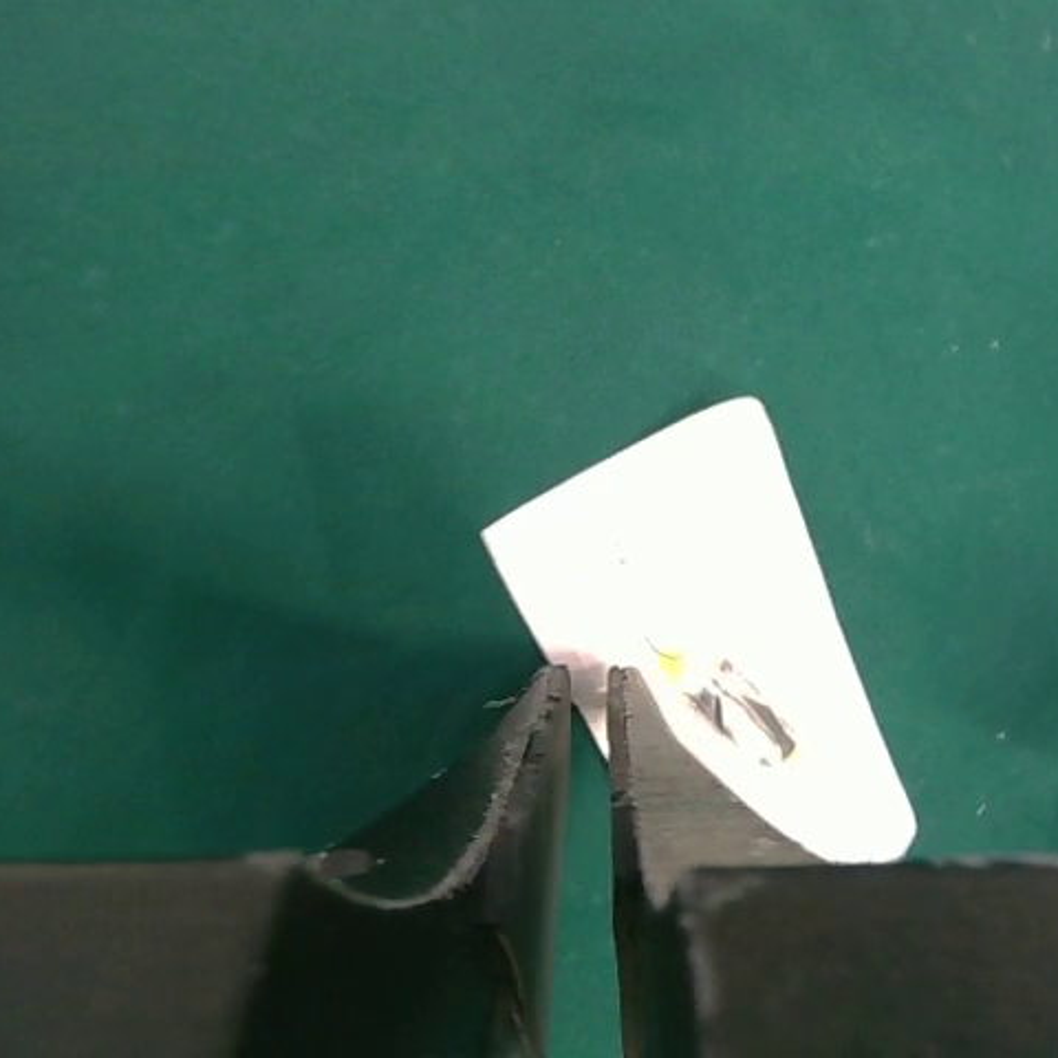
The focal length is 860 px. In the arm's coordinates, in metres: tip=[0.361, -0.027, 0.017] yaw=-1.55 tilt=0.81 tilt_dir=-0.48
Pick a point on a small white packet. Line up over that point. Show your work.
Small white packet: pixel (664, 563)
Going straight down, the gripper lands at: (585, 674)
Gap right in the image ~ 0.014 m
Gap up in the image ~ 0.019 m
Image right, in the arm's axes = (cos(yaw), sin(yaw)) = (cos(-1.55), sin(-1.55)) = (0.021, -1.000)
Image up, in the arm's axes = (-sin(yaw), cos(yaw)) = (1.000, 0.021)
Move = gap right * image right + gap up * image up = 0.014 * (0.021, -1.000) + 0.019 * (1.000, 0.021) = (0.019, -0.014) m
New position = tip + move = (0.361, -0.027) + (0.019, -0.014) = (0.380, -0.041) m
Length of the move = sqrt(0.019**2 + (-0.014)**2) = 0.024 m
Already lined up (within 0.02 m)? 0.024 >= 0.02, so no
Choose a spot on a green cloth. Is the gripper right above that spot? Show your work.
Green cloth: pixel (294, 285)
Going straight down, the gripper lands at: (585, 674)
Gap right in the image ~ -0.045 m
Gap up in the image ~ 0.063 m
Image right, in the arm's axes = (cos(yaw), sin(yaw)) = (cos(-1.55), sin(-1.55)) = (0.021, -1.000)
Image up, in the arm's axes = (-sin(yaw), cos(yaw)) = (1.000, 0.021)
Move = gap right * image right + gap up * image up = -0.045 * (0.021, -1.000) + 0.063 * (1.000, 0.021) = (0.062, 0.046) m
New position = tip + move = (0.361, -0.027) + (0.062, 0.046) = (0.423, 0.019) m
Length of the move = sqrt(0.062**2 + 0.046**2) = 0.077 m
Lined up (within 0.02 m)? 0.077 >= 0.02, so no
